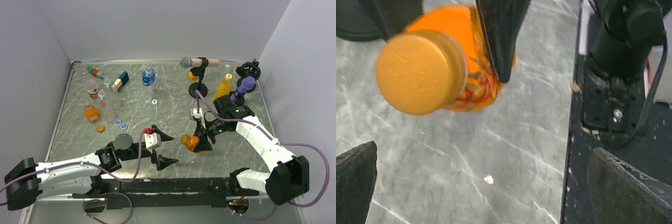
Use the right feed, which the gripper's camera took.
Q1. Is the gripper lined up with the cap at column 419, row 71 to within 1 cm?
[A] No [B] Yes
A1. [A]

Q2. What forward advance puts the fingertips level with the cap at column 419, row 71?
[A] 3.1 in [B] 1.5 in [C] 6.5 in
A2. [B]

